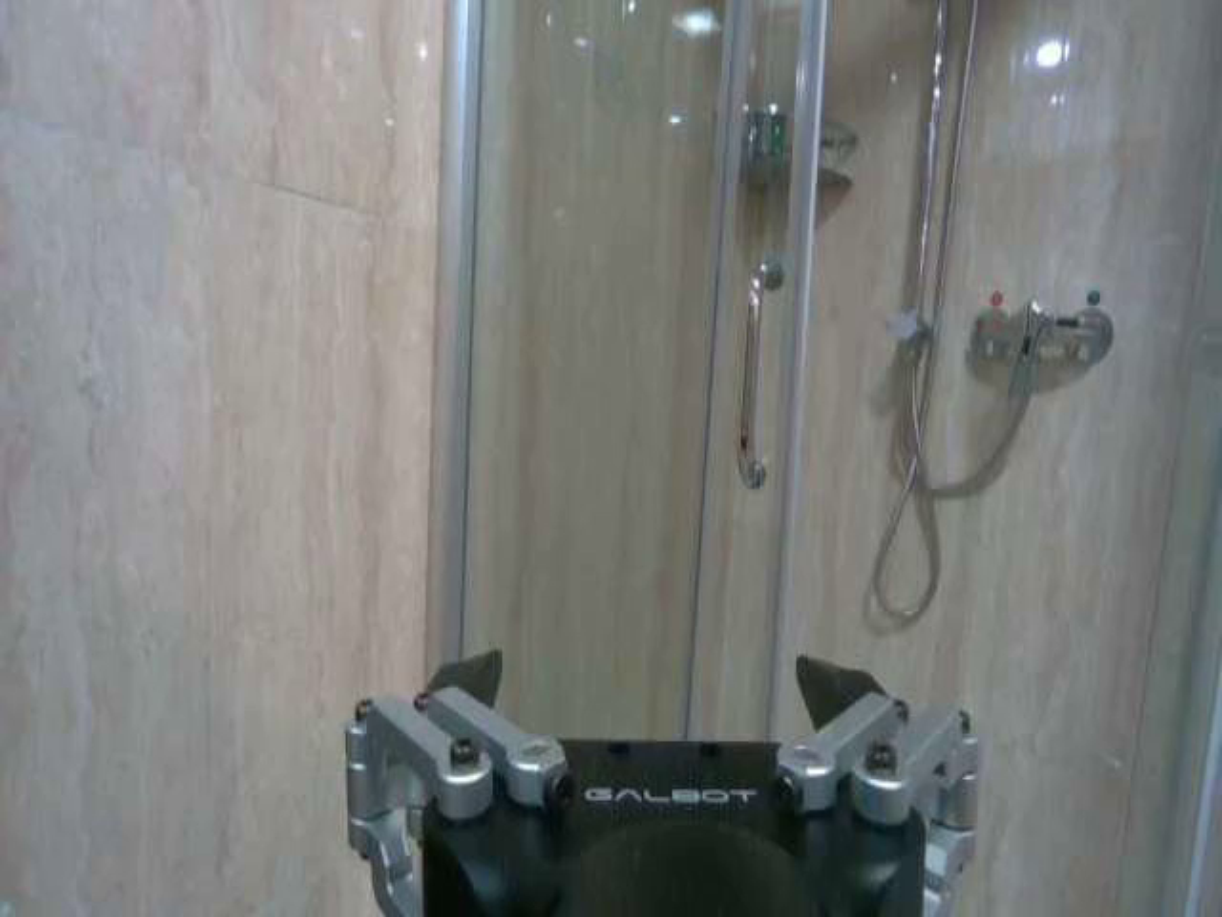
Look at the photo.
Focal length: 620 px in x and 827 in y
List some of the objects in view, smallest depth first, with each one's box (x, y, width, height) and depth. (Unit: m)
1. glass shower door: [687, 0, 138, 739]; 0.568 m
2. glass shower door: [460, 0, 340, 737]; 0.662 m
3. silver shower hose: [871, 0, 162, 627]; 1.211 m
4. corner shower shelf: [817, 120, 42, 67]; 1.295 m

